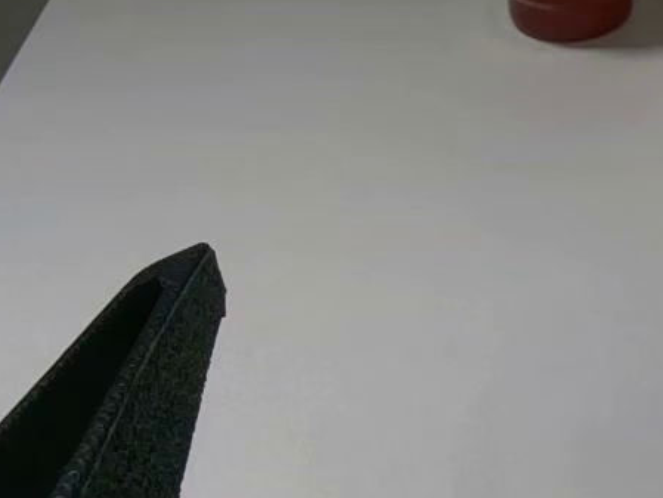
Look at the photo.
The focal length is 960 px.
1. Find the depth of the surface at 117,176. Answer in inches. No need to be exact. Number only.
20
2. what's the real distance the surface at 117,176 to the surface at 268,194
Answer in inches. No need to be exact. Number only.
3
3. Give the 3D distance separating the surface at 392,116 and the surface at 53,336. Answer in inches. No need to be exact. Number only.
8
